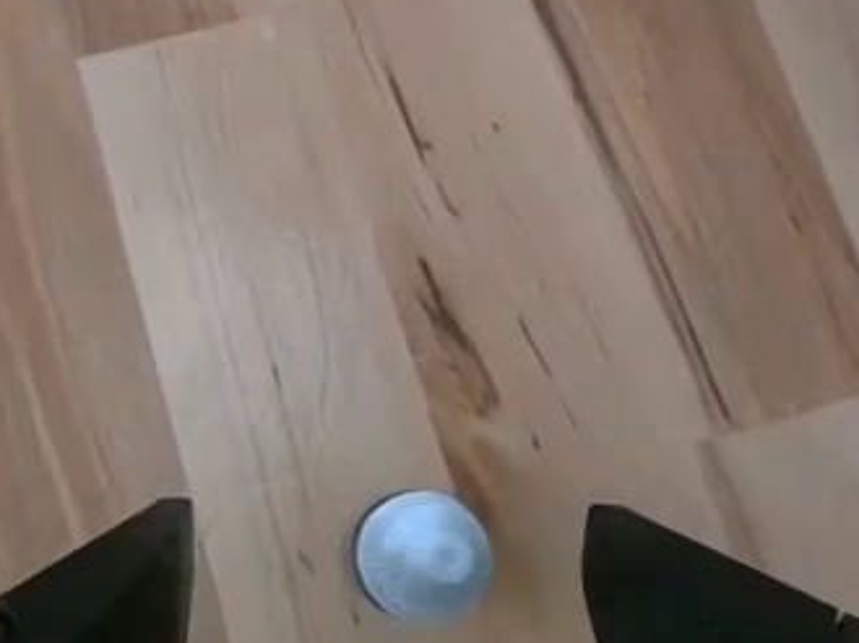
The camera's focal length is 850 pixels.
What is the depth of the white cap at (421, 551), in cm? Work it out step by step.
Physical span ≈ 1.7 cm
Endpoints: (421, 490), (421, 620)
Span in the image = 620 - 490 = 130 px
Depth = focal length · physical span / span in the image = 850 · 1.7 / 130 = 11.1 cm
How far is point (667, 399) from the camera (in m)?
0.152
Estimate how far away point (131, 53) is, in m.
0.159
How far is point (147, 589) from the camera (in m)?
0.084
